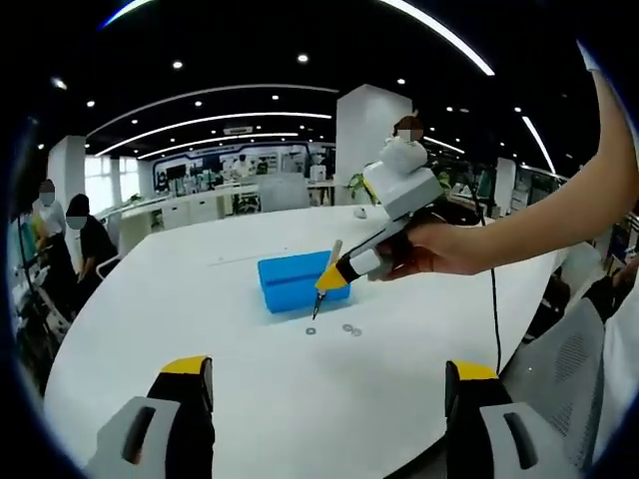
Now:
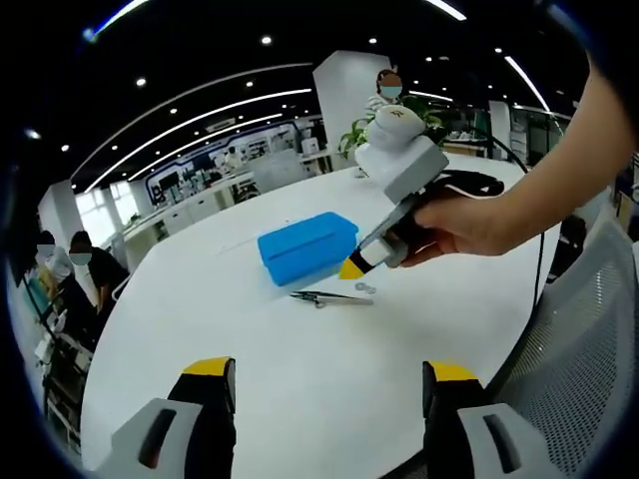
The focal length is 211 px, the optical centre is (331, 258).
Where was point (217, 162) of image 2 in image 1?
[225, 166]
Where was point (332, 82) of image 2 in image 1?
[354, 114]
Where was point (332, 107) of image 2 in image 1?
[348, 139]
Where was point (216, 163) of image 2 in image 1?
[224, 166]
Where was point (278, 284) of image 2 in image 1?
[270, 311]
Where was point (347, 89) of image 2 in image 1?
[366, 124]
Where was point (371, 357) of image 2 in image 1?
[349, 394]
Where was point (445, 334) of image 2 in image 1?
[418, 384]
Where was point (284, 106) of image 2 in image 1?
[301, 127]
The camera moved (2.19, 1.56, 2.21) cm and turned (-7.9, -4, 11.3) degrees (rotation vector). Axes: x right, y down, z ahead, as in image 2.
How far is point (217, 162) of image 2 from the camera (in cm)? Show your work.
In image 1: (225, 166)
Lens distortion: too large to triangulate
Estimated depth ≈ 400.0 cm
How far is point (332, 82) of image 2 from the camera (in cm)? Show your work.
In image 1: (354, 114)
Lens distortion: too large to triangulate
Estimated depth ≈ 242.3 cm
